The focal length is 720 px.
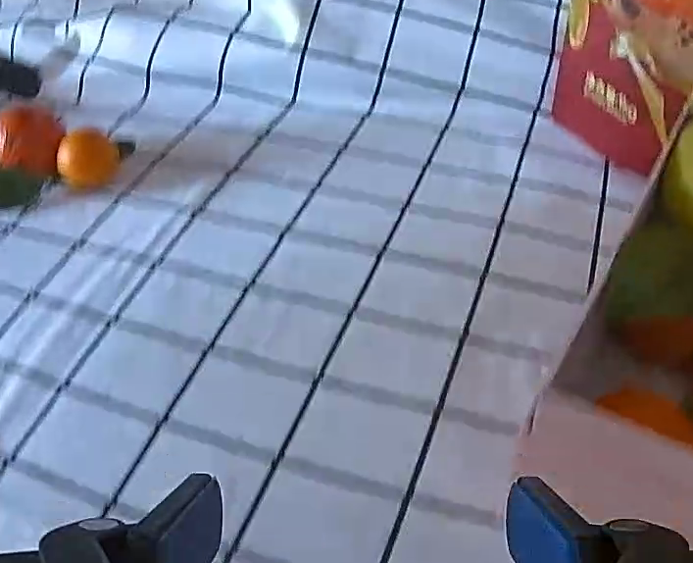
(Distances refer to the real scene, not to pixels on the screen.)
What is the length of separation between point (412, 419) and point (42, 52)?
376mm

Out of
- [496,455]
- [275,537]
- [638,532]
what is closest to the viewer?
[638,532]

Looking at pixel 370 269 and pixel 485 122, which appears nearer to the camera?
pixel 370 269

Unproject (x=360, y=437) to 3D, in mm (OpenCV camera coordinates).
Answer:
(5, 55, 257)

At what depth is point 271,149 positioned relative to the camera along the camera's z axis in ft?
1.301

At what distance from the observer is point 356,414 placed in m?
0.265

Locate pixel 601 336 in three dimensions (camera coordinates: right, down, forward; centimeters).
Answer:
(8.4, 1.8, 23.1)

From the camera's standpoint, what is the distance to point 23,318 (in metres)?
0.304

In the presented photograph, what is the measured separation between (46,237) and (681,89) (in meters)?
0.323

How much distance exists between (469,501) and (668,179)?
14.7 centimetres

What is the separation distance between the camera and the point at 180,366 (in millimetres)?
283

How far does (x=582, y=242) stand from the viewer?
33.5cm

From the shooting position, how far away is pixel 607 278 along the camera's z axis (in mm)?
219

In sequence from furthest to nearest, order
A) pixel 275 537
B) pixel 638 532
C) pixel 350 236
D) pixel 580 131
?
pixel 580 131 > pixel 350 236 > pixel 275 537 > pixel 638 532

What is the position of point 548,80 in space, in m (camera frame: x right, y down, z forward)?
(0.118, -0.119, 0.411)

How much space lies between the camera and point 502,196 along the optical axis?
0.362 m

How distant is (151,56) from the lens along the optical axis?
43.3cm

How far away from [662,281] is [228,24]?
313 millimetres

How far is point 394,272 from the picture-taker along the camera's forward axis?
1.056 ft

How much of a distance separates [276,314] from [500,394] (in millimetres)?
97

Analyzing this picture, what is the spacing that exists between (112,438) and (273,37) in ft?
0.862

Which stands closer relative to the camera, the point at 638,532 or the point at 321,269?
the point at 638,532
